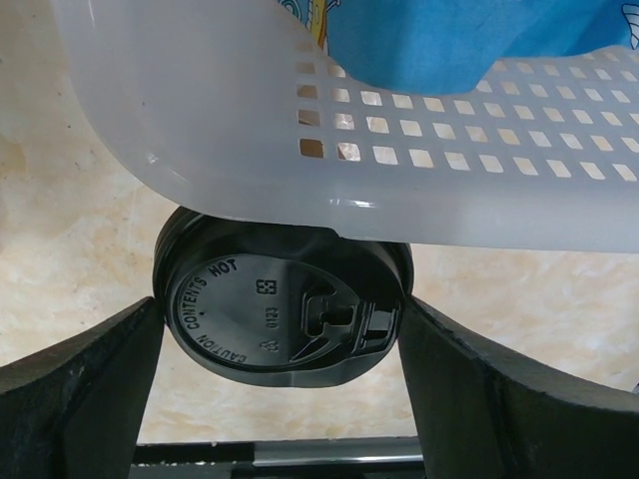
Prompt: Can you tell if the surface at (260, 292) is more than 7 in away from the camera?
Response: Nope.

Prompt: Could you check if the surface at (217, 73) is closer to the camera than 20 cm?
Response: Yep.

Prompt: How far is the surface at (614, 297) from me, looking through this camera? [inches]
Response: 12.0 in.

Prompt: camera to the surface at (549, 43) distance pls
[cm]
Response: 16.1 cm.

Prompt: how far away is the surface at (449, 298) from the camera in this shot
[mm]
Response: 290 mm.

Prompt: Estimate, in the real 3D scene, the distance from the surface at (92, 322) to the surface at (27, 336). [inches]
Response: 1.9 in.

